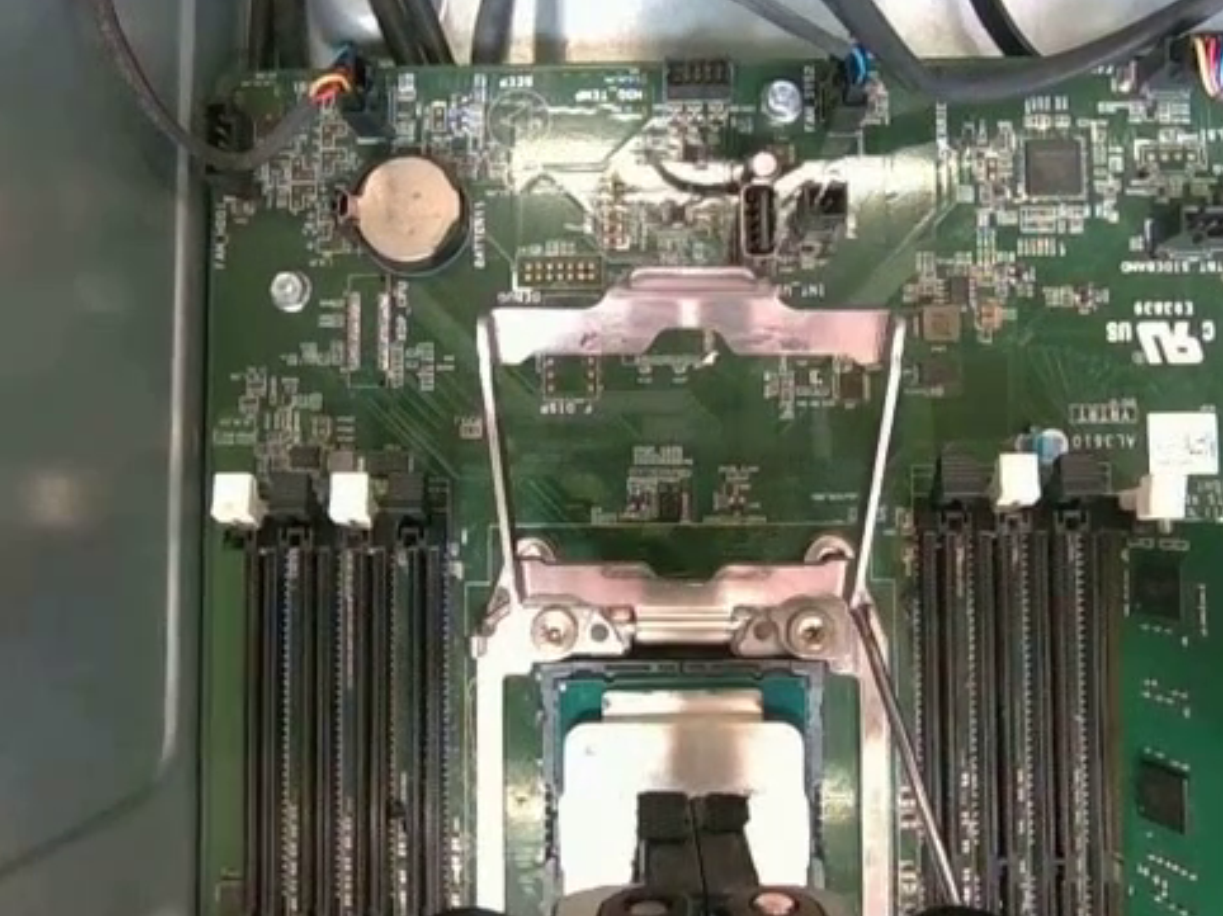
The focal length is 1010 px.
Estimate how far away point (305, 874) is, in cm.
18.4
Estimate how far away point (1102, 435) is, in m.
0.188
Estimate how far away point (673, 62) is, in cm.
19.2
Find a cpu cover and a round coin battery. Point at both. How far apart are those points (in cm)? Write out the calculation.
Cpu cover: at (681, 313), depth ~ 18.1 cm
Round coin battery: at (404, 211), depth ~ 18.7 cm
Offset across the image ~ 5.5 cm
Depth offset = 18.7 - 18.1 = 0.6 cm
Total distance = sqrt(offset across the image**2 + depth offset**2) = sqrt(5.5**2 + 0.6**2) = 5.5 cm
